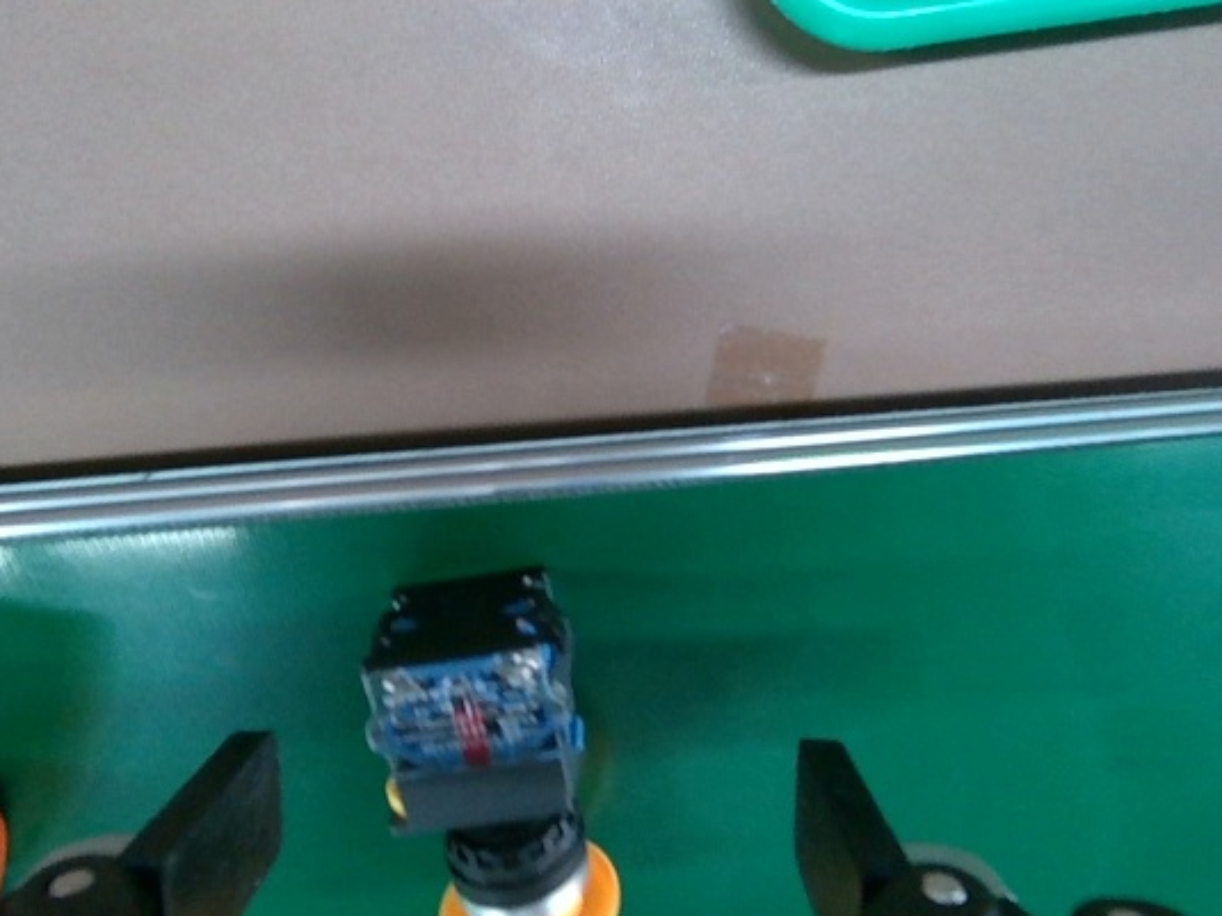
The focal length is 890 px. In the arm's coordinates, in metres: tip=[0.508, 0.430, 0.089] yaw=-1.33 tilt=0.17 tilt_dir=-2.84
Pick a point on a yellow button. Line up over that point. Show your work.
Yellow button: pixel (478, 766)
Where the gripper would land: (551, 682)
Offset right in the image ≈ -0.016 m
Offset up in the image ≈ -0.020 m
Image right, in the arm's axes = (cos(yaw), sin(yaw)) = (cos(-1.33), sin(-1.33)) = (0.238, -0.971)
Image up, in the arm's axes = (-sin(yaw), cos(yaw)) = (0.971, 0.238)
Move = offset right * image right + offset up * image up = -0.016 * (0.238, -0.971) + (-0.020) * (0.971, 0.238) = (-0.023, 0.011) m
New position = tip + move = (0.508, 0.430) + (-0.023, 0.011) = (0.485, 0.441) m
Length of the move = sqrt((-0.023)^2 + 0.011^2) = 0.025 m
Lined up to begin with (within 0.02 m)? 0.025 >= 0.02, so no
